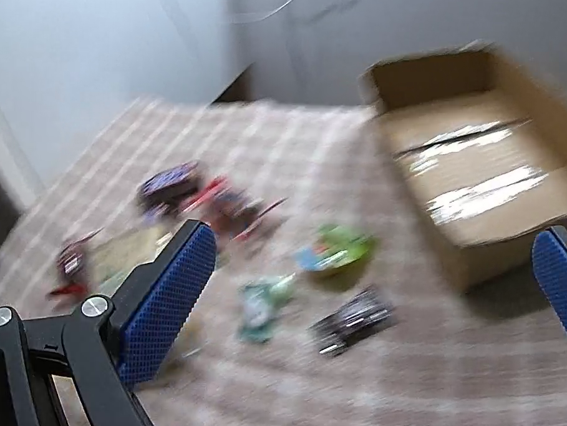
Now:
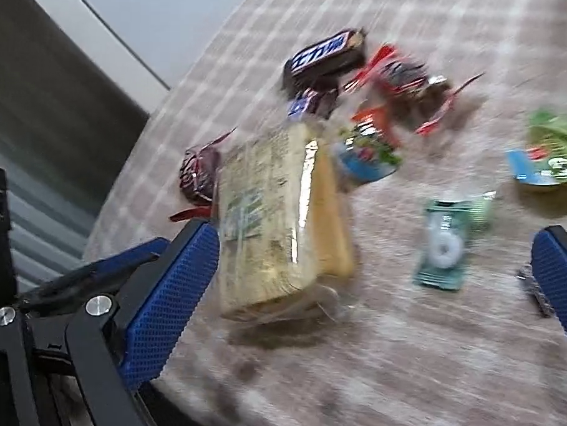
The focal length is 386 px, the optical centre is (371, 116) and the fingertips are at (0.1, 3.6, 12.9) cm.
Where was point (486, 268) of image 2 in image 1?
[288, 327]
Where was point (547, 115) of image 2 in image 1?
[331, 227]
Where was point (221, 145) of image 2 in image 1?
[91, 240]
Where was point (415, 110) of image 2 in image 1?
[236, 224]
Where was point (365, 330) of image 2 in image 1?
[205, 373]
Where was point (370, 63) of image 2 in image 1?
[205, 190]
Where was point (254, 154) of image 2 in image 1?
[121, 244]
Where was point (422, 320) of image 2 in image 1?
[245, 364]
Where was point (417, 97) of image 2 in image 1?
[237, 215]
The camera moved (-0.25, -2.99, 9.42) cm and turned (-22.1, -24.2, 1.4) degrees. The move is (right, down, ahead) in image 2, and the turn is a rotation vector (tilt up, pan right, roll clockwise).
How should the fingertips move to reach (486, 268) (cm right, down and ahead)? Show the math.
Match in image 1: (288, 327)
Lens distortion: too large to triangulate
Estimated depth ≈ 17.2 cm
Right of the camera ≈ 5.6 cm
Down from the camera ≈ 7.4 cm
Offset = (right, down, depth) − fingertips = (5.6, 7.4, 17.2) − (0.1, 3.6, 12.9) = (5.5, 3.8, 4.3) cm
Between the fingers? no
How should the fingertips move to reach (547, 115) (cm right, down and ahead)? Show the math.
Match in image 1: (331, 227)
Lens distortion: too large to triangulate
Estimated depth ≈ 20.6 cm
Right of the camera ≈ 10.2 cm
Down from the camera ≈ -0.1 cm
Offset = (right, down, depth) − fingertips = (10.2, -0.1, 20.6) − (0.1, 3.6, 12.9) = (10.1, -3.7, 7.7) cm
Between the fingers? no
